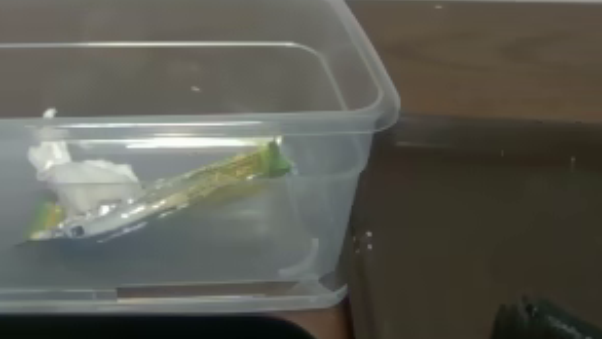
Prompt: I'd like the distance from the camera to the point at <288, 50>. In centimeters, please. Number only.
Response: 37.8

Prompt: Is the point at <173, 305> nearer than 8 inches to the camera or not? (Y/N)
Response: N

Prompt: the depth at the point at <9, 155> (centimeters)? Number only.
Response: 24.7

